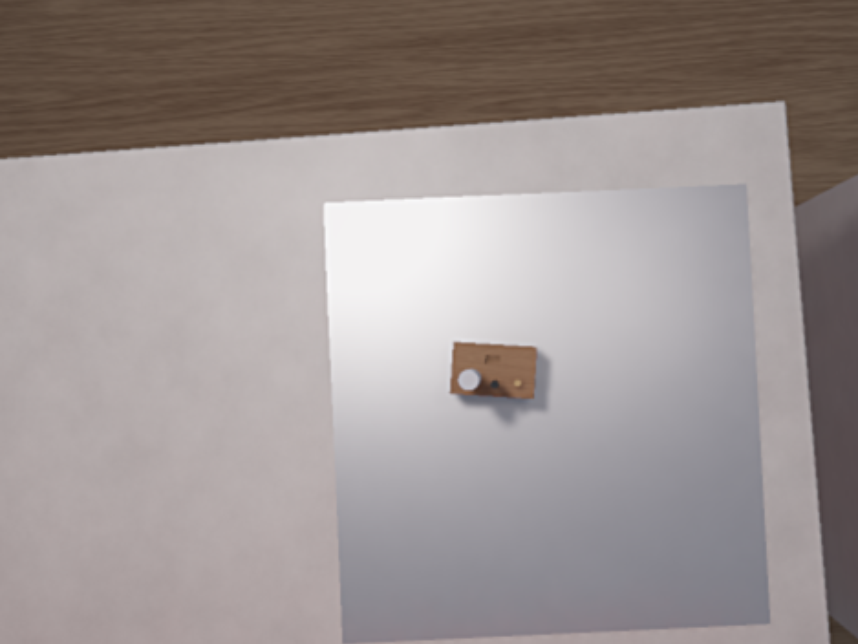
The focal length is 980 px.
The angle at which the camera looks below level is 85°.
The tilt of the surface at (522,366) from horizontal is 0°.
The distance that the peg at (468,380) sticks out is 6.1 centimeters.
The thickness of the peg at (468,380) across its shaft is 1.5 centimeters.
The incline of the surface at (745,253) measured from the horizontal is 5°.
